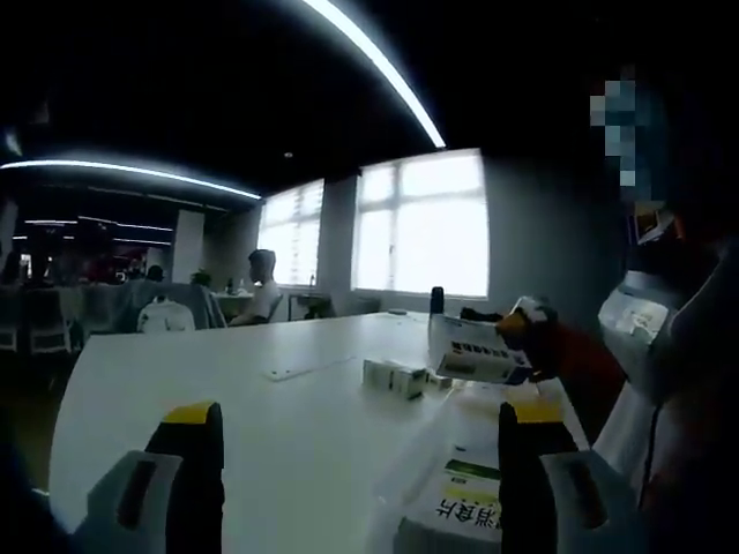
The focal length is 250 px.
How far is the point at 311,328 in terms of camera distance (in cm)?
110.3

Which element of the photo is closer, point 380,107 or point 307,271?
point 380,107

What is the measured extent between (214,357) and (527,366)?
2.215ft

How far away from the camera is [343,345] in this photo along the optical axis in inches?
32.10

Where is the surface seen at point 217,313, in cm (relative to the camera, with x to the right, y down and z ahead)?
(-78.1, 10.6, 111.9)

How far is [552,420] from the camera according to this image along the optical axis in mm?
63

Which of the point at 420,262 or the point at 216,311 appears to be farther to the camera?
the point at 420,262

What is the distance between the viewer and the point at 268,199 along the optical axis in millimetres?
4460

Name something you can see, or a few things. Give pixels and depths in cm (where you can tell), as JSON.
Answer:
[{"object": "small white box", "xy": [394, 377], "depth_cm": 44.6}, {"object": "green-labelled box", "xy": [462, 508]}, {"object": "white bench", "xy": [231, 404], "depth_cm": 33.3}]

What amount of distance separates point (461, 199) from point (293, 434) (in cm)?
281.4

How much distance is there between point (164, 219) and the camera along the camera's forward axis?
14.186 ft

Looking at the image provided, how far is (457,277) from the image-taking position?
2.546m

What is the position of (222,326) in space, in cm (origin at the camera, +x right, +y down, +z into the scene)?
(-75.4, 17.2, 112.0)

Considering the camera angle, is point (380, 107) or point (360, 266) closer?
point (380, 107)

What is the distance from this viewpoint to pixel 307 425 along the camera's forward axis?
1.026ft

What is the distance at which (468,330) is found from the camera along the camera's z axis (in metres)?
0.267

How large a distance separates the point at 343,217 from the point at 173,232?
4556mm

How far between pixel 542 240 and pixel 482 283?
0.816 m
